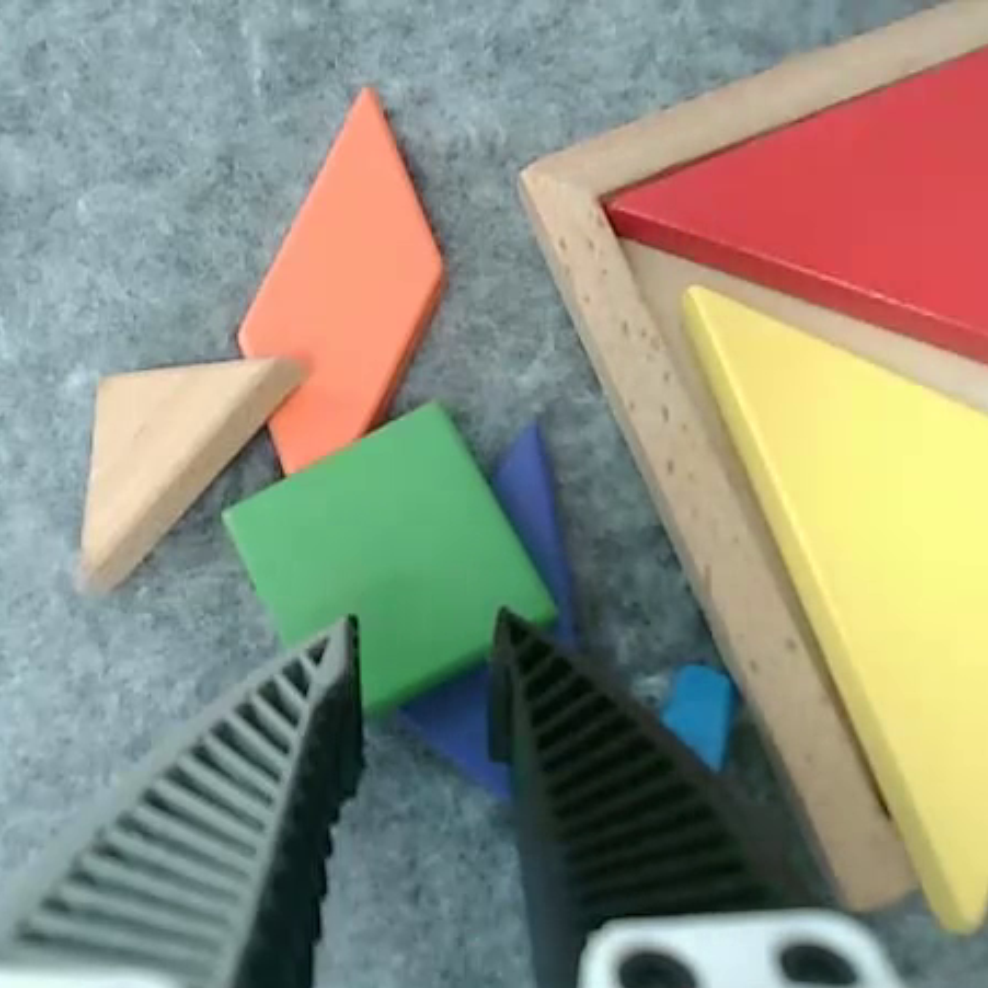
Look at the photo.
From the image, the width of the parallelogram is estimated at 2.7 cm.
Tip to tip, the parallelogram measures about 5.0 cm.
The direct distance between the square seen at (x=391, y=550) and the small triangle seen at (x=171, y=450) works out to 4.1 cm.
